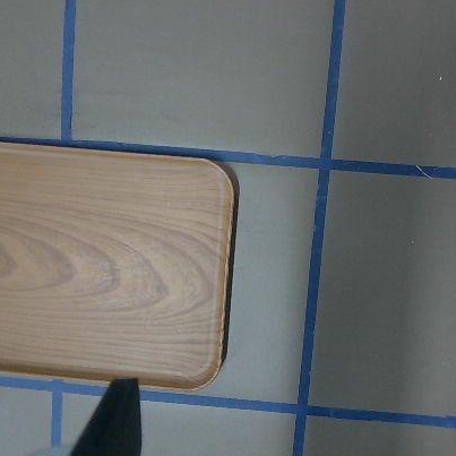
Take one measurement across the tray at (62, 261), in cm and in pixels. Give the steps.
Real span ≈ 22.5 cm
Edges: (55, 376), (74, 148)
Apparent span = √((74 − 55)² + (376 − 148)²) = 229 px
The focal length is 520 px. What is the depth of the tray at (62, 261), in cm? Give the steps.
Depth = focal length × real span ÷ apparent span = 520 × 22.5 ÷ 229 = 51.1 cm
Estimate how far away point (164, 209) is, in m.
0.49
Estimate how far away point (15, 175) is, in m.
0.50
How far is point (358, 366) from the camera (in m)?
0.51
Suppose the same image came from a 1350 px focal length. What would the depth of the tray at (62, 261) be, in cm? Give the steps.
Depth = focal length × real span ÷ apparent span = 1350 × 22.5 ÷ 229 = 132.6 cm
